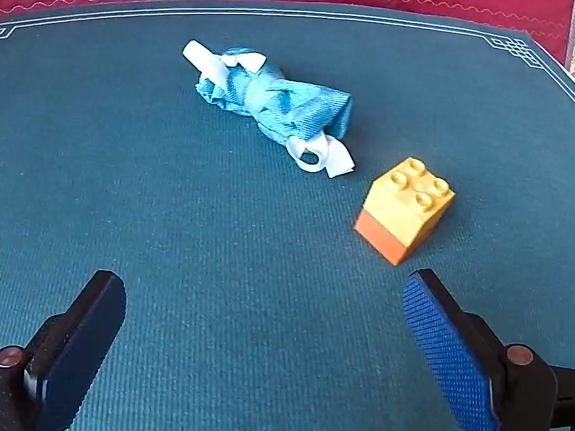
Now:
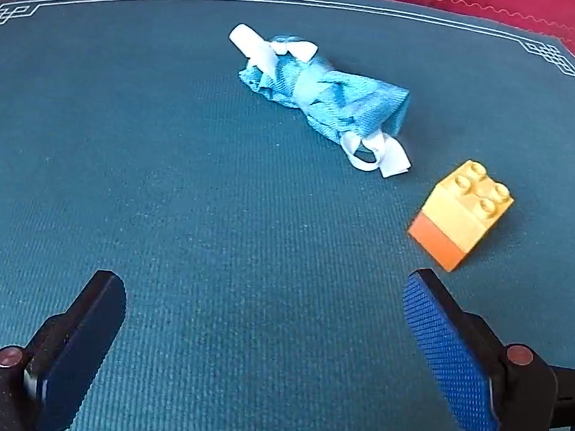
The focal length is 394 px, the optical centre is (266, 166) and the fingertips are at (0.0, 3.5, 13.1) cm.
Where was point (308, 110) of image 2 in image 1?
[258, 118]
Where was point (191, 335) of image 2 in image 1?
[147, 327]
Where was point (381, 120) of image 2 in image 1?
[322, 123]
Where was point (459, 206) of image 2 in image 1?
[396, 202]
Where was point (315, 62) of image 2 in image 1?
[264, 71]
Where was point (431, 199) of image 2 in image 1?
[370, 196]
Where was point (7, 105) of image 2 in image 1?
out of view
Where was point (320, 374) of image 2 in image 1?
[266, 362]
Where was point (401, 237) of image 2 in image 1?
[347, 233]
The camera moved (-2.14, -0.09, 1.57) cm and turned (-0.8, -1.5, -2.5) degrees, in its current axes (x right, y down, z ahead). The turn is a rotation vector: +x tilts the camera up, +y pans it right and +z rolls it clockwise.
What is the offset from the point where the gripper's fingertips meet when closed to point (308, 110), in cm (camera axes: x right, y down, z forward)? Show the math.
Same point in image 1: (258, 118)
Lens distortion: small
Without the rotation = (258, 118) rotated by (0.8, 1.5, 2.5) degrees = (271, 112)
Disparity in x = 271 - 308 = -37 px
Pixels from centre = 271 - 266 = 5 px
Depth = (focal length * move right - pixels from centre * move ahead) / disparity = (394 * (-2.14) - 5 * 1.57) / (-37) = (-843.16 - 7.85) / (-37) = -851.01 / (-37) = 23.0 cm
Right of the camera = (x - centre x) * depth / focal length = (308 - 266) * 23.0 / 394 = 2.5 cm
Down from the camera = (y - centre y) * depth / focal length = (110 - 166) * 23.0 / 394 = -3.3 cm
From the fingertips = (right, down, depth) - fingertips = (2.5, -3.3, 23.0) - (0.0, 3.5, 13.1) = (2.5, -6.8, 9.9) cm
Would the fingertips close on that exact spot? no
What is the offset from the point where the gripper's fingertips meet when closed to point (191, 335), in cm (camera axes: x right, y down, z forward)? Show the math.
Same point in image 1: (147, 327)
Lens distortion: too large to triangulate
Estimated depth ~ 14.6 cm
Right of the camera ~ -3.0 cm
Down from the camera ~ 6.8 cm
From the fingertips = (right, down, depth) - fingertips = (-3.0, 6.8, 14.6) - (0.0, 3.5, 13.1) = (-3.0, 3.3, 1.5) cm
Would the fingertips close on that exact spot? no
